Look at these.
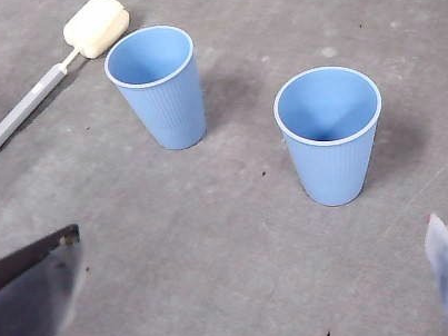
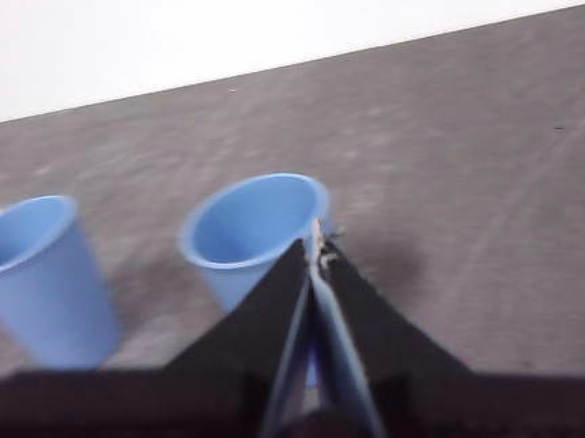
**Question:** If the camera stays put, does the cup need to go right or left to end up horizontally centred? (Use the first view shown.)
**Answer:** left

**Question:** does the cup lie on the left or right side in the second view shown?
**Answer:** left

